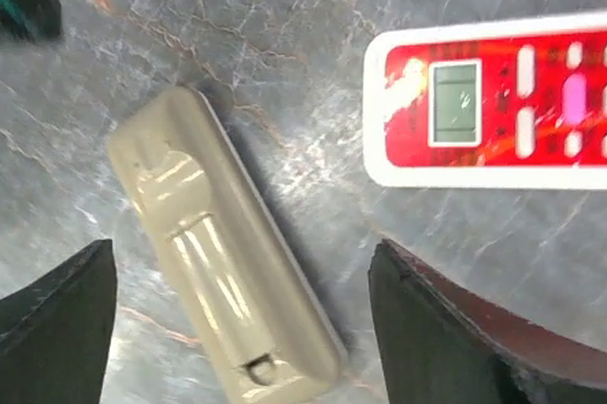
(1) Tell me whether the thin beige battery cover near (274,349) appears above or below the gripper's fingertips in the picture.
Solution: The thin beige battery cover near (274,349) appears below the gripper's fingertips in the picture.
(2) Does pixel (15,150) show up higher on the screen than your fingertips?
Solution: Yes.
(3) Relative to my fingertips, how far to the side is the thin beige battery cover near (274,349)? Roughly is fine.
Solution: 1 centimetre to the right.
